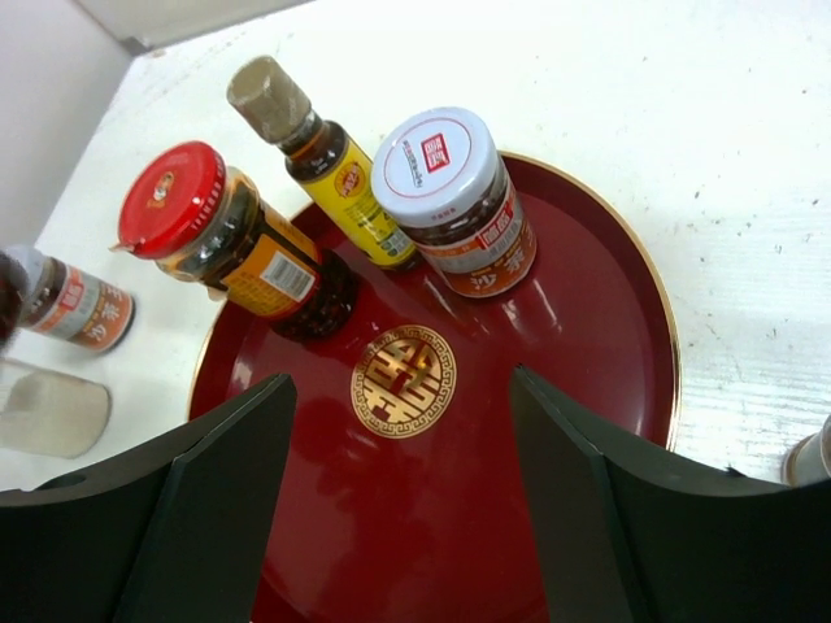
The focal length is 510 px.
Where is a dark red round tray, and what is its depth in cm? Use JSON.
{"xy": [403, 525], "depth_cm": 27.6}
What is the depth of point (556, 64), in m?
0.358
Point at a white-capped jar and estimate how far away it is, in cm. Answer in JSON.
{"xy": [439, 175], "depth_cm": 23.0}
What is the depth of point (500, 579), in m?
0.245
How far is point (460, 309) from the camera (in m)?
0.312
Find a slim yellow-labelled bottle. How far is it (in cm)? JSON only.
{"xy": [325, 161], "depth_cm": 25.3}
